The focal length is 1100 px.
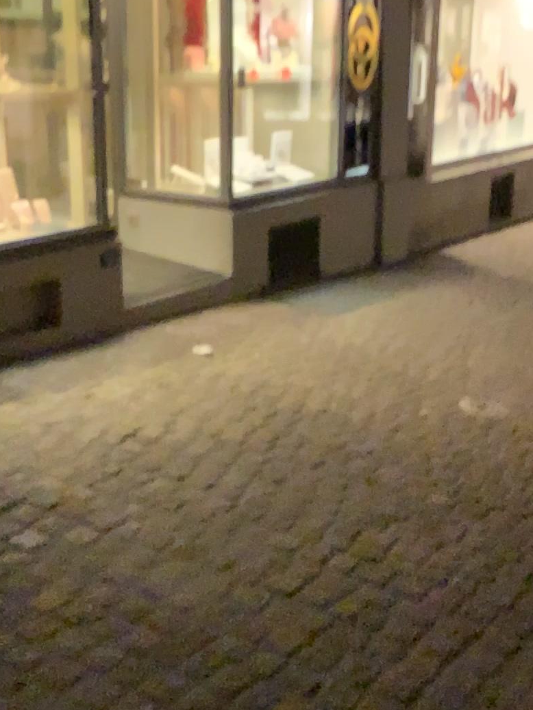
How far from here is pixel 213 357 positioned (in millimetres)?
5003

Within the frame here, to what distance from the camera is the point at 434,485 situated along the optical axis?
3.79 metres

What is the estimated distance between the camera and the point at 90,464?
3731 mm

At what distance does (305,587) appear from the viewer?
3004 mm

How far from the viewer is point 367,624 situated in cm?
285

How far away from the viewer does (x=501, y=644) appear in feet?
9.14

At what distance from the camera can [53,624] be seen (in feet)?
8.95

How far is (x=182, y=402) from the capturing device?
4.39m

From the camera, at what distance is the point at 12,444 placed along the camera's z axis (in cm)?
386
